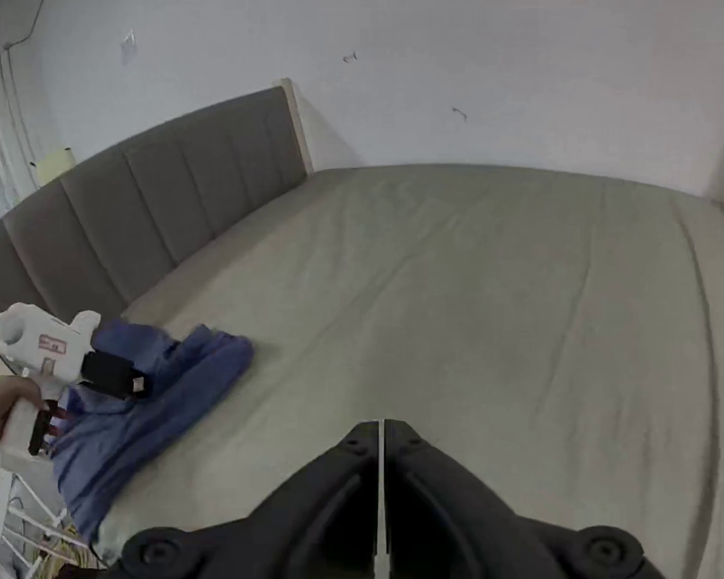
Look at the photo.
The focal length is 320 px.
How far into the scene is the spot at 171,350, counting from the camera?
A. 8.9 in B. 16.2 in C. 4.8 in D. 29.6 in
B. 16.2 in
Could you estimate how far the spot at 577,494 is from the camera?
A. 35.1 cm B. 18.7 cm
B. 18.7 cm
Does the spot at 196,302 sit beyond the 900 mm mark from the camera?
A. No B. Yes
A. No
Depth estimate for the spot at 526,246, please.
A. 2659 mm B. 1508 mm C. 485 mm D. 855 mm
C. 485 mm
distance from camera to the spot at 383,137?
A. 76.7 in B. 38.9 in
B. 38.9 in
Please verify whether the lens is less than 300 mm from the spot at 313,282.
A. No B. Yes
A. No
